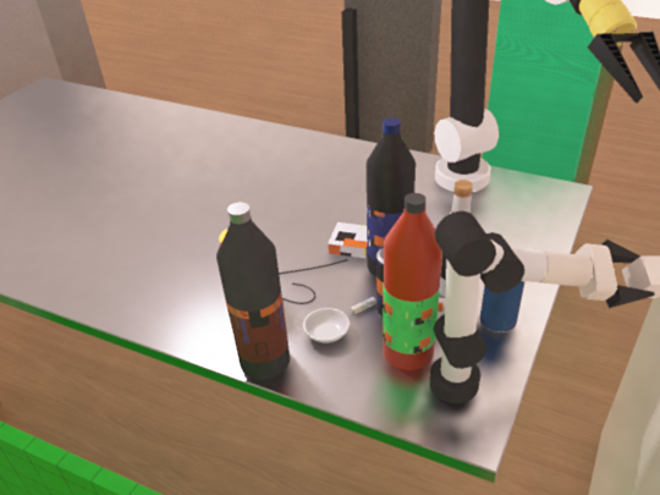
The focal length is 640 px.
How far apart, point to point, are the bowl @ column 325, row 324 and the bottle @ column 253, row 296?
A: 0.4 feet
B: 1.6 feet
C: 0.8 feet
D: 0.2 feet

C

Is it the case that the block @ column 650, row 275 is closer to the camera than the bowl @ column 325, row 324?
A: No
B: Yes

B

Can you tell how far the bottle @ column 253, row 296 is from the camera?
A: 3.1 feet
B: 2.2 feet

A

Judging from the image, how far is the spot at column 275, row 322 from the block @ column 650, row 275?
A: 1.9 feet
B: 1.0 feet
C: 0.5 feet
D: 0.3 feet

A

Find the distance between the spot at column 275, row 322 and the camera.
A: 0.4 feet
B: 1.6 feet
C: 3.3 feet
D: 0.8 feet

C

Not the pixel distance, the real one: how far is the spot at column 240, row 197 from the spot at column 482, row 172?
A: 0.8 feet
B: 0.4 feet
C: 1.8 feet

C

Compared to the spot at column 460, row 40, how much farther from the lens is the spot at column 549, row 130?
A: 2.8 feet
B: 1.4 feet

A

